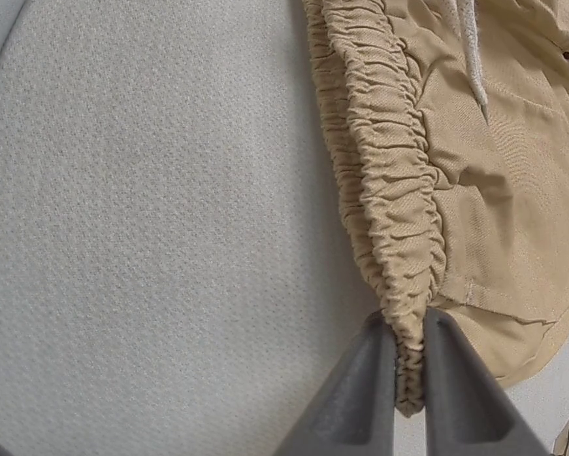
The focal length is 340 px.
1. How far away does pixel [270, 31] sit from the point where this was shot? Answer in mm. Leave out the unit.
102
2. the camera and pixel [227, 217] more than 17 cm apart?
no
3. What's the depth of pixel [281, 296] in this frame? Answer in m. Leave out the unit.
0.102
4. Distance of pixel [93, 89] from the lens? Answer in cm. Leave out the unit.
8.1
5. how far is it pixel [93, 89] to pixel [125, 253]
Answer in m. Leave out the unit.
0.040
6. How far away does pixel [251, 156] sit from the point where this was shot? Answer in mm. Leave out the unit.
100
